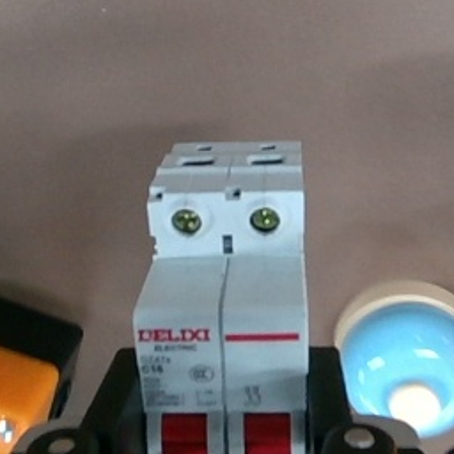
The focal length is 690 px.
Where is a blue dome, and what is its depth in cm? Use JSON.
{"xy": [412, 353], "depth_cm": 26.8}
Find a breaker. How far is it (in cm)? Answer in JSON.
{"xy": [224, 291], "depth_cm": 14.5}
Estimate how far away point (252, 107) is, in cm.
28.0
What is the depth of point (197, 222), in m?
0.156
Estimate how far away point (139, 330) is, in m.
0.140
